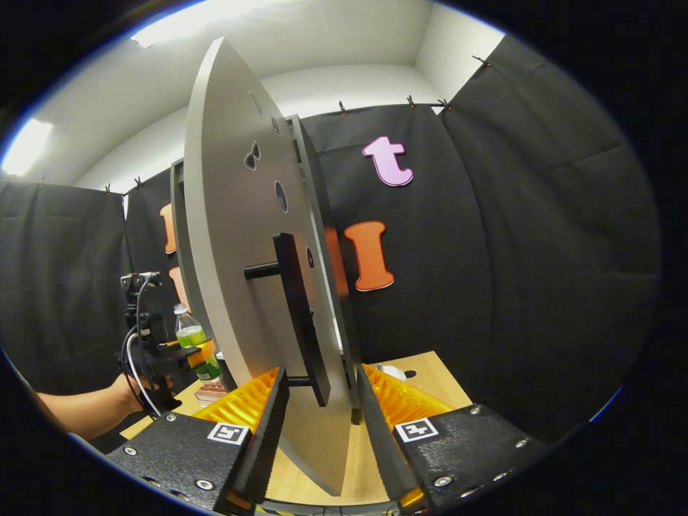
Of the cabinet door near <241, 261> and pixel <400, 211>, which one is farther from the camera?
pixel <400, 211>
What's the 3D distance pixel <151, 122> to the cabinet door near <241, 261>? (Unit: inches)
88.4in
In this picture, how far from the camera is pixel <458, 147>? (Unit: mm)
726mm
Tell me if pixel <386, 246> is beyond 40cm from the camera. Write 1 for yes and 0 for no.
1
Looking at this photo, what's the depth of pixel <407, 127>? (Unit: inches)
27.9in
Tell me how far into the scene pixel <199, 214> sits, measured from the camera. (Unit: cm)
9.8cm
